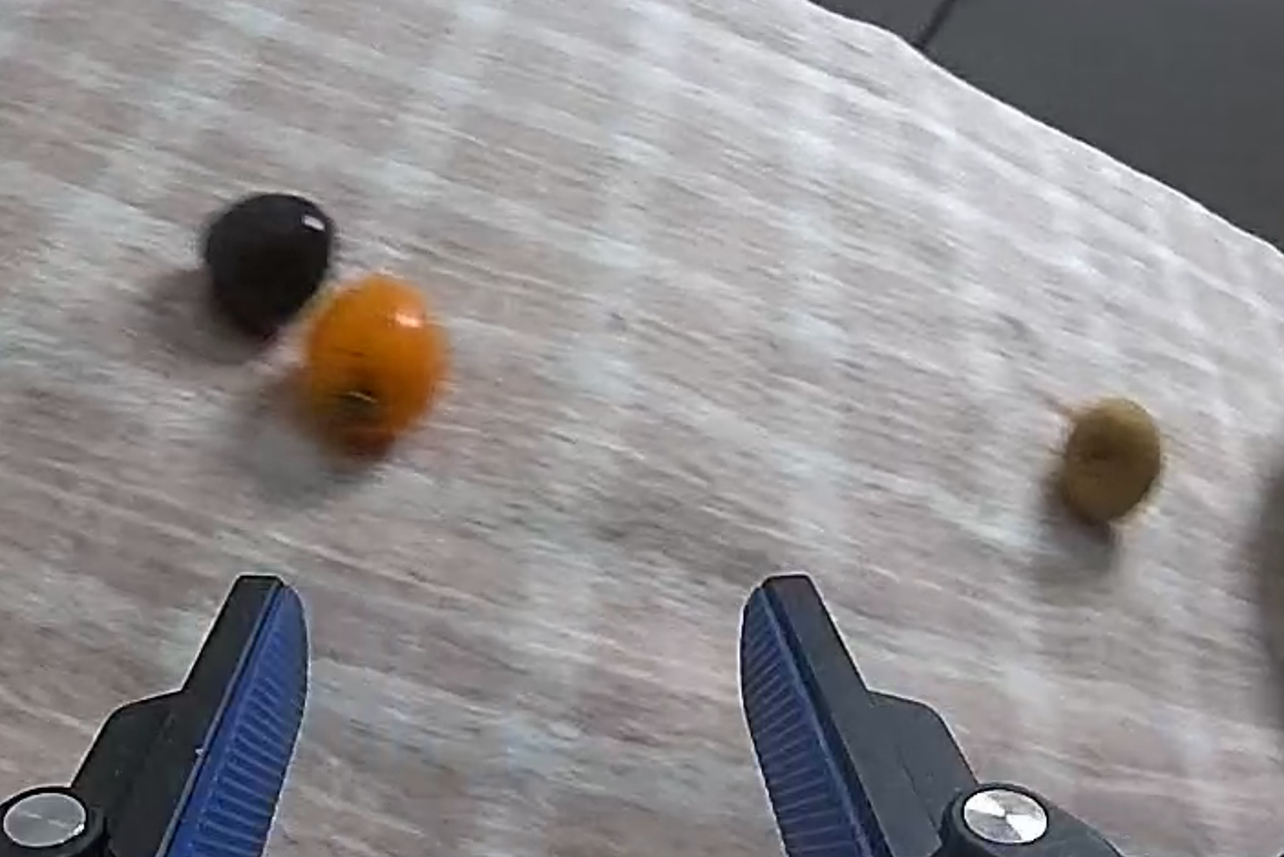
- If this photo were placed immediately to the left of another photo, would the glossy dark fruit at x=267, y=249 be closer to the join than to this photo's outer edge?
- no
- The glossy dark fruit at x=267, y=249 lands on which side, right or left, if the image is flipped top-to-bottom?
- left
